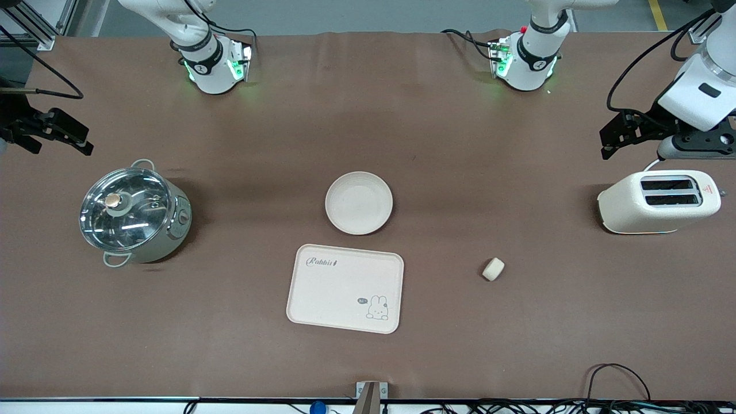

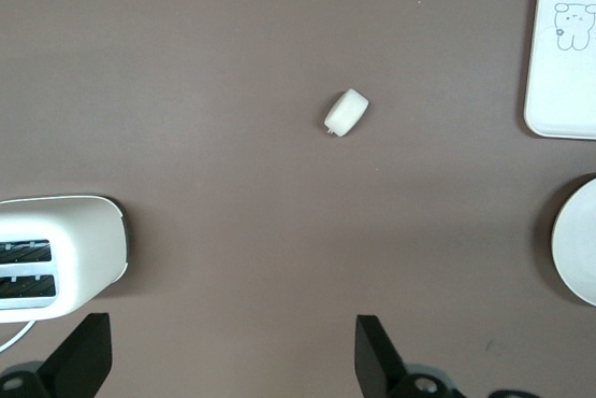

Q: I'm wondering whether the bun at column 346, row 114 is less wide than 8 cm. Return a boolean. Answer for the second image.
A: True
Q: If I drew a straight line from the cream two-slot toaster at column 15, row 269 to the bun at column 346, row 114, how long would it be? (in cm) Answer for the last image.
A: 46.3 cm.
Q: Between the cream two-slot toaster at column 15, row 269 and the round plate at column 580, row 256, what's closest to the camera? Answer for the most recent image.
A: The cream two-slot toaster.
